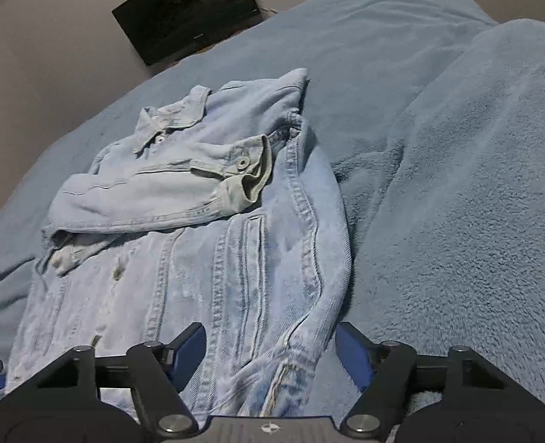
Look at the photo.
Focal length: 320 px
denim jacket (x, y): (199, 229)
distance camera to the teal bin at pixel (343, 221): Teal bin not visible.
